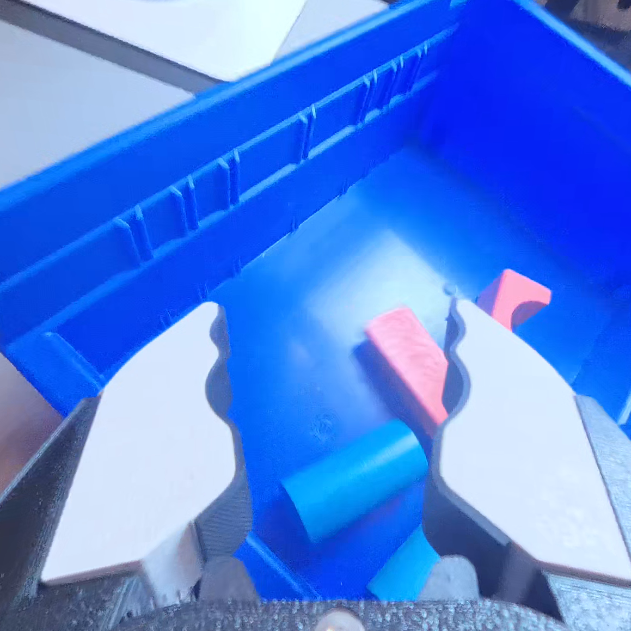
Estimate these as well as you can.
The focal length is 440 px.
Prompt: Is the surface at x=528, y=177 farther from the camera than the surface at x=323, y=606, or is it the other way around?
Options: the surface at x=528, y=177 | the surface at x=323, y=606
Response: the surface at x=528, y=177

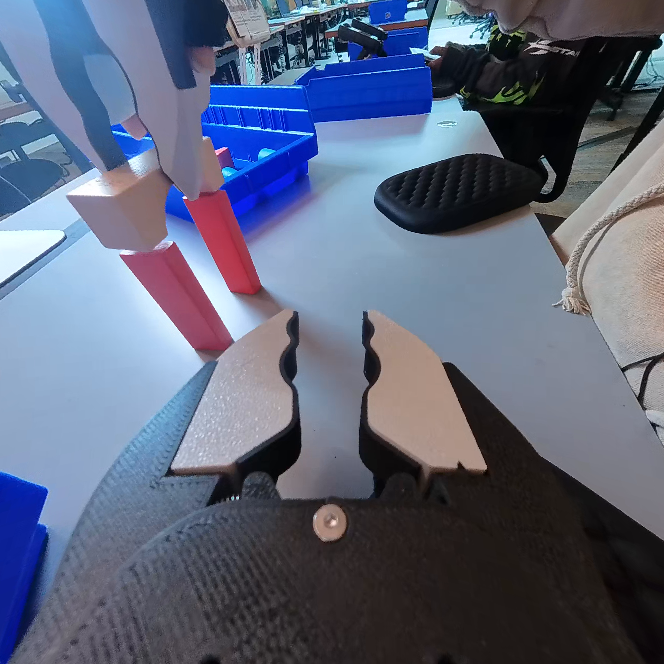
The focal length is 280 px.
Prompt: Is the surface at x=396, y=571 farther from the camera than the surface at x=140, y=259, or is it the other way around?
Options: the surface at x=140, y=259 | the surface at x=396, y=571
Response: the surface at x=140, y=259

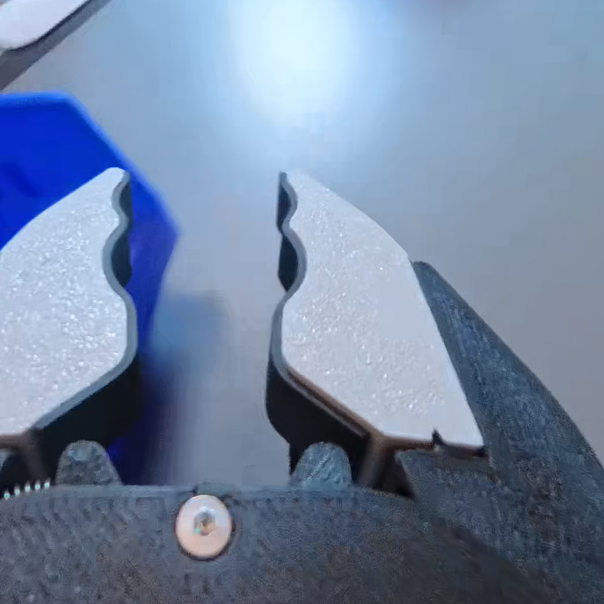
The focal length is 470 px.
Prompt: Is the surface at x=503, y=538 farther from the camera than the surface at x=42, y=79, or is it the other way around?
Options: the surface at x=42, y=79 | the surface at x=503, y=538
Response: the surface at x=42, y=79

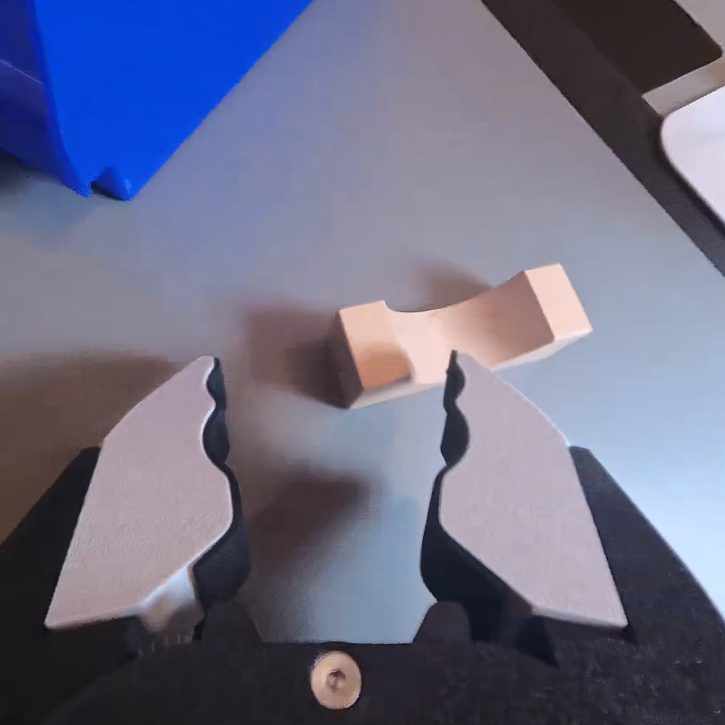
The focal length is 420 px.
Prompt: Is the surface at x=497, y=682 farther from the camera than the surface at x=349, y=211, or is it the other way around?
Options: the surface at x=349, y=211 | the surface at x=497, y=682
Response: the surface at x=349, y=211

